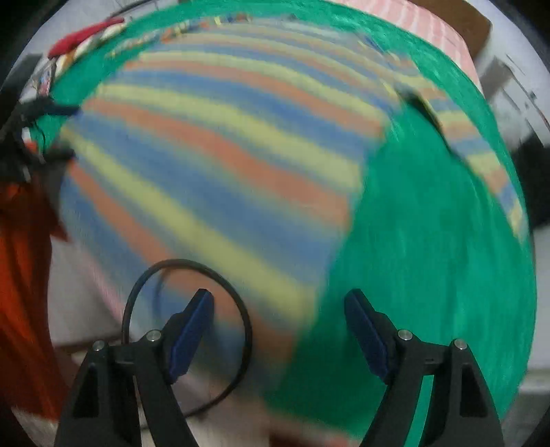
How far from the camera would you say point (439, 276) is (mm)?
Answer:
106 mm.
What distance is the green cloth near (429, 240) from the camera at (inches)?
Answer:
4.4 in.
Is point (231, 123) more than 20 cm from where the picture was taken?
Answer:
No.
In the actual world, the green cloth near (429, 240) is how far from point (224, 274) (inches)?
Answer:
5.0 in.
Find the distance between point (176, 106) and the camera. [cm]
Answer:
13.7 cm.
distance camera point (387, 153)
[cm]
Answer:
13.2 cm.
